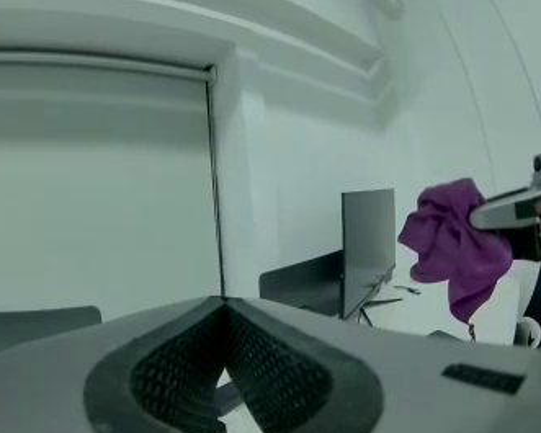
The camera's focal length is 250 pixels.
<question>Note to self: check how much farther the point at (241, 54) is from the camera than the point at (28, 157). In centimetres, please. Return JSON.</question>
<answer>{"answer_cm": 25.0}</answer>
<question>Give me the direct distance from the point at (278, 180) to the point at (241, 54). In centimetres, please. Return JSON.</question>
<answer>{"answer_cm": 48.3}</answer>
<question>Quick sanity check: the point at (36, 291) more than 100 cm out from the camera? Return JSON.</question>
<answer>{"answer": false}</answer>
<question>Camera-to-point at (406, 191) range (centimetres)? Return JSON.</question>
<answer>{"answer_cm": 137.2}</answer>
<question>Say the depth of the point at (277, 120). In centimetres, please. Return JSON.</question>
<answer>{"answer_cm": 88.3}</answer>
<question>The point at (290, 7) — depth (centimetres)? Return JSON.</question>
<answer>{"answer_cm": 82.4}</answer>
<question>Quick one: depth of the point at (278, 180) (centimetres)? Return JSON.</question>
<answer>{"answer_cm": 88.2}</answer>
